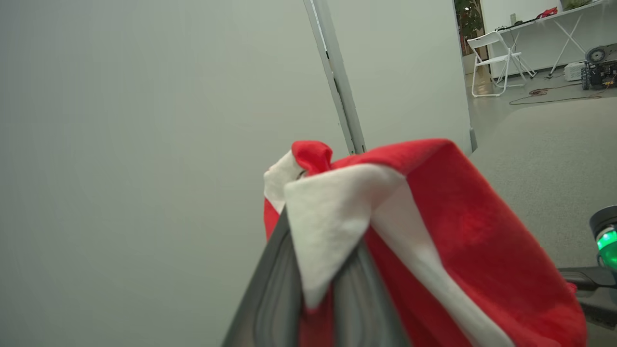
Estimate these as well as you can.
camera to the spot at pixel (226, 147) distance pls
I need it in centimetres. I'd say 51.5 centimetres.
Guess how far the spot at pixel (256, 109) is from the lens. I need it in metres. I'd estimate 0.557 metres.
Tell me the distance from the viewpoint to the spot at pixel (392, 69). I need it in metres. Roughly 0.882 metres.
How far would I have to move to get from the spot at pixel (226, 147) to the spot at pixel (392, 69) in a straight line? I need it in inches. Somewhere around 27.5 inches.
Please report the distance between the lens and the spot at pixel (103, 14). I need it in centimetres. Roughly 36.3 centimetres from the viewpoint.
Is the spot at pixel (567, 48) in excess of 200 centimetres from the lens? yes
